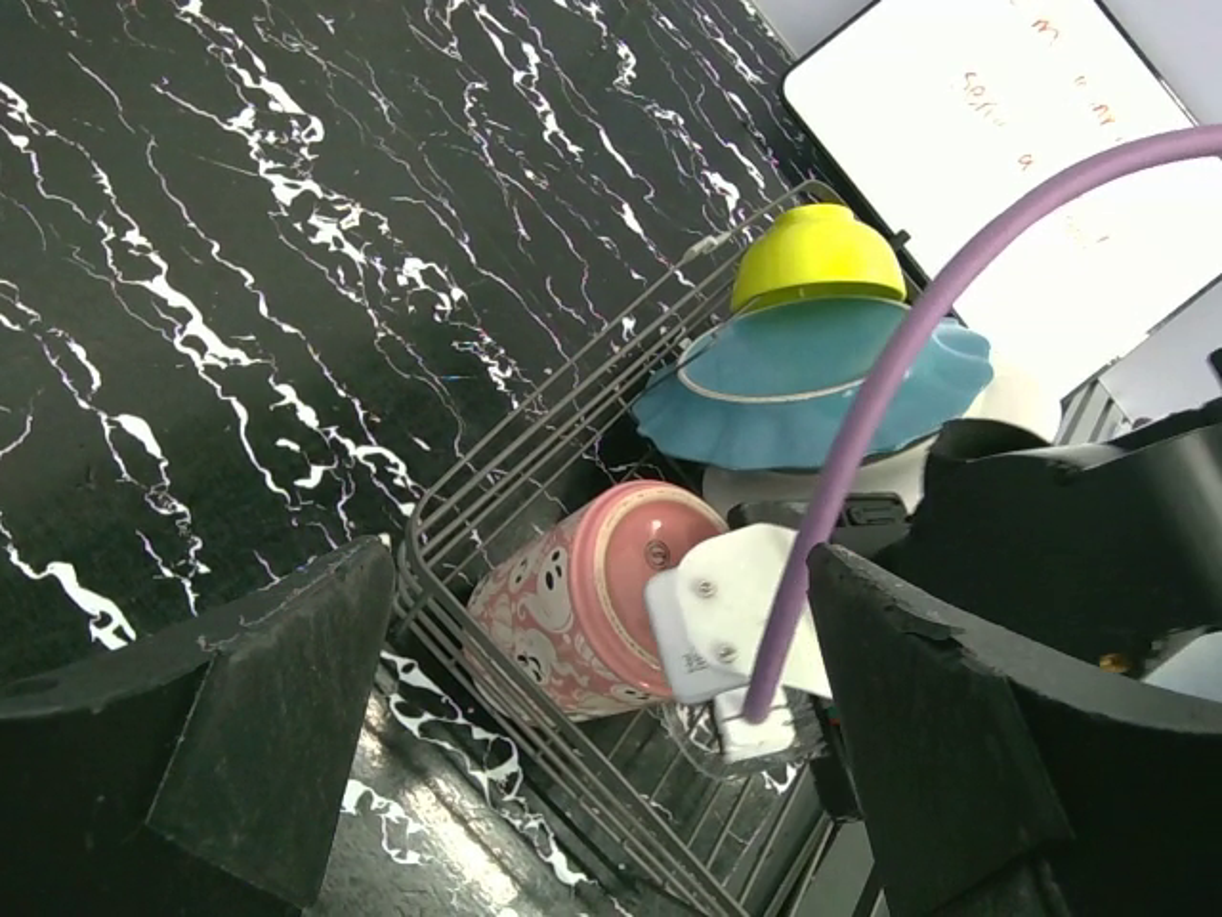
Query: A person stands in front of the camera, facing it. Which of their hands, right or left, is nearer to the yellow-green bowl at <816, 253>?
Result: left
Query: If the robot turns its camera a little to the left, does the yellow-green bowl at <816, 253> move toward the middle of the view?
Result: no
